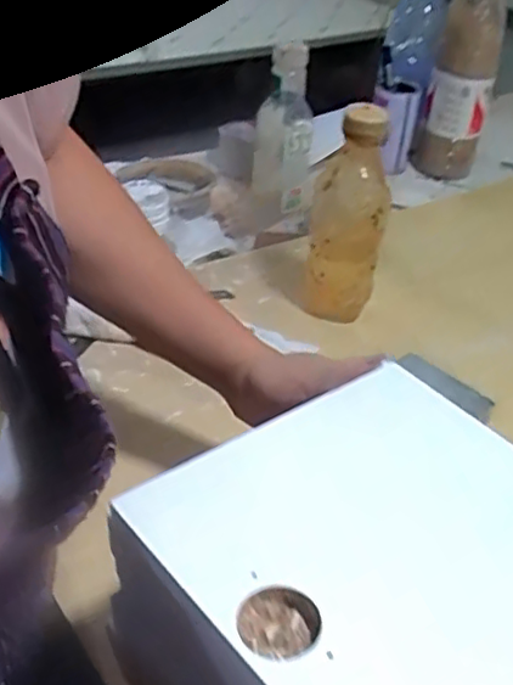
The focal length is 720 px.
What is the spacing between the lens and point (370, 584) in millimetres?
437

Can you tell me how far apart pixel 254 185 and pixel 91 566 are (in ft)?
2.129

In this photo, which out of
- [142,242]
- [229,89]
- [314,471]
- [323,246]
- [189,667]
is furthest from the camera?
[229,89]

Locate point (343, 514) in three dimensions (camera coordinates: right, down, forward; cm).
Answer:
(5.6, 11.0, 44.9)

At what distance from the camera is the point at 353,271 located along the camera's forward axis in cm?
73.6

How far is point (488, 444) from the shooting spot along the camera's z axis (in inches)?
15.36

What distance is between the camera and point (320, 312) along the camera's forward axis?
76.1 centimetres

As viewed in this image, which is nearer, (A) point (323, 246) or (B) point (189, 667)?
(B) point (189, 667)

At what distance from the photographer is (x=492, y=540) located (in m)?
0.396

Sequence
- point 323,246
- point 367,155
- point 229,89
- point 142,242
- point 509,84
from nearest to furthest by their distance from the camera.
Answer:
point 142,242 < point 367,155 < point 323,246 < point 509,84 < point 229,89

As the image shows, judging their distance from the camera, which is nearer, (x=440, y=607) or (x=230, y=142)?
(x=440, y=607)

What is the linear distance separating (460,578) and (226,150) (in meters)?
0.806

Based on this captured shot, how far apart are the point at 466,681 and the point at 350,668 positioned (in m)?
0.074

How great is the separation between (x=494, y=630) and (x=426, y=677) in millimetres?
54

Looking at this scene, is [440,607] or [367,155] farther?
[367,155]

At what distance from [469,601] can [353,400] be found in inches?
5.51

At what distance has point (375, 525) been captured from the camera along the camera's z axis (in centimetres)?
44.0

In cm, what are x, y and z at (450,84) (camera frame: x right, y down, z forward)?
(27.6, -36.1, 105.6)

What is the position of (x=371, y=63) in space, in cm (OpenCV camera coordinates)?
(29.7, -70.1, 192.3)

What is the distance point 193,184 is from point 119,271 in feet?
1.714

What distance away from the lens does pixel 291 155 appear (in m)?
0.958

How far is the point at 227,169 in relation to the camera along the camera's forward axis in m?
1.075

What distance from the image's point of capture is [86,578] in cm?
47.9
